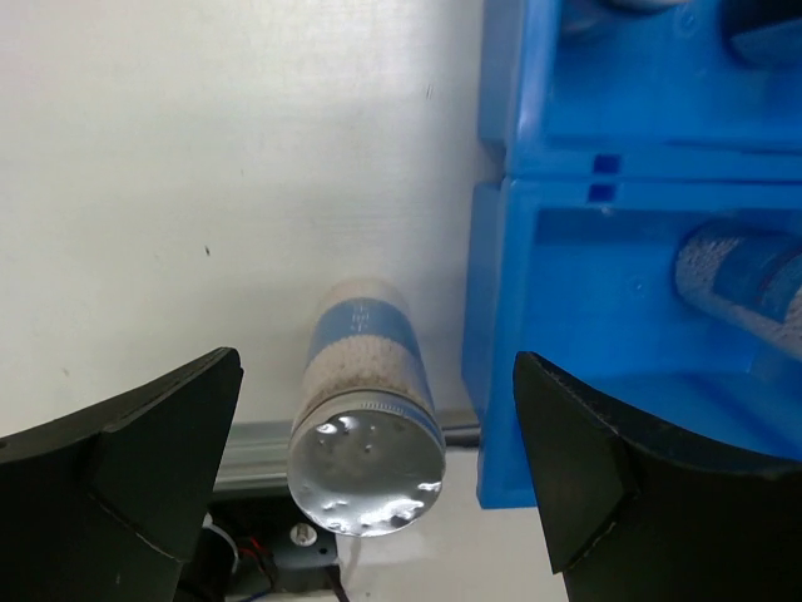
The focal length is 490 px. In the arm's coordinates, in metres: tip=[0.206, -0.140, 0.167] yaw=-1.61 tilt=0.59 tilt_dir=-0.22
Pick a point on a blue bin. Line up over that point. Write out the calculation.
Blue bin: pixel (572, 257)
Going straight down, the gripper lands at: (355, 254)
Gap right in the image ≈ 0.134 m
Gap up in the image ≈ -0.004 m
Image right, in the arm's axes = (cos(yaw), sin(yaw)) = (cos(-1.61), sin(-1.61)) = (-0.039, -0.999)
Image up, in the arm's axes = (-sin(yaw), cos(yaw)) = (0.999, -0.039)
Move = gap right × image right + gap up × image up = 0.134 × (-0.039, -0.999) + (-0.004) × (0.999, -0.039) = (-0.009, -0.134) m
Goal = tip + move = (0.206, -0.140) + (-0.009, -0.134) = (0.197, -0.274) m
Distance to move = √((-0.009)² + (-0.134)²) = 0.134 m
Already lined up (within 0.02 m)? 0.134 ≥ 0.02, so no
